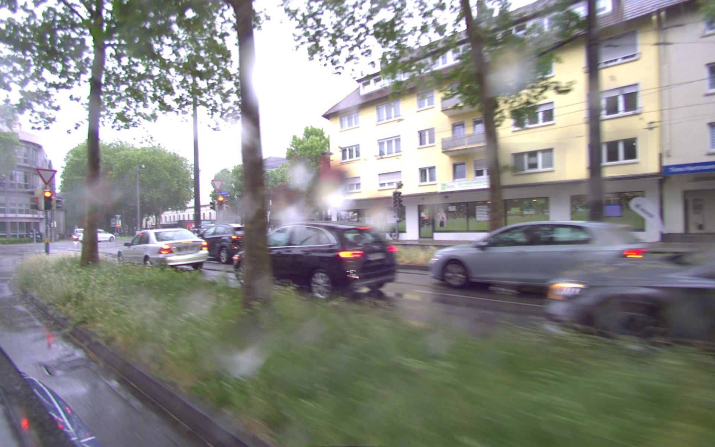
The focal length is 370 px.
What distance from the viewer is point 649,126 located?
19.0 m

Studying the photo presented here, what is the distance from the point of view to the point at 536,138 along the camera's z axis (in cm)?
2258

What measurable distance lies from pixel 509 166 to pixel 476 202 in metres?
3.06

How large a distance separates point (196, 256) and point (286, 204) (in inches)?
2616

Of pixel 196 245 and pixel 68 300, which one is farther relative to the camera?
pixel 196 245

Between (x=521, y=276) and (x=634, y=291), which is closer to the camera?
(x=634, y=291)

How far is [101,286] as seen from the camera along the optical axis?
23.6ft

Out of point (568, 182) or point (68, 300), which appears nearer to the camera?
point (68, 300)

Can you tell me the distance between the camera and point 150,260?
11.3 metres

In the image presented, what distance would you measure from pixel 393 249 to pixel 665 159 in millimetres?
18789

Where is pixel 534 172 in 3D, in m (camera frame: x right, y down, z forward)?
(11.19, -2.95, 22.79)

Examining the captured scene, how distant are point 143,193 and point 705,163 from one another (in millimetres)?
86355

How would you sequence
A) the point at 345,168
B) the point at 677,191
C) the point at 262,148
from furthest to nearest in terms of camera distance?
1. the point at 345,168
2. the point at 677,191
3. the point at 262,148

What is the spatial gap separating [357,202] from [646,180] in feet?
60.8

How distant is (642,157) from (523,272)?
56.7 ft

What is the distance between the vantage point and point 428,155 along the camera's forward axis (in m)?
27.6

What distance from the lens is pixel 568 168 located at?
70.3 ft

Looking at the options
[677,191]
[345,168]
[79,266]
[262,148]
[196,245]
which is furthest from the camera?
[345,168]

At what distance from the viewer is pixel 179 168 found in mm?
77275

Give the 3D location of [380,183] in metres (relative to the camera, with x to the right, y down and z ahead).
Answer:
(2.32, -3.15, 30.73)

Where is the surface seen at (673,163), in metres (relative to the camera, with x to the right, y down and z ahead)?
(15.89, -2.83, 18.38)

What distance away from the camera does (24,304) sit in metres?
8.09

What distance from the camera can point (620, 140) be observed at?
19822mm
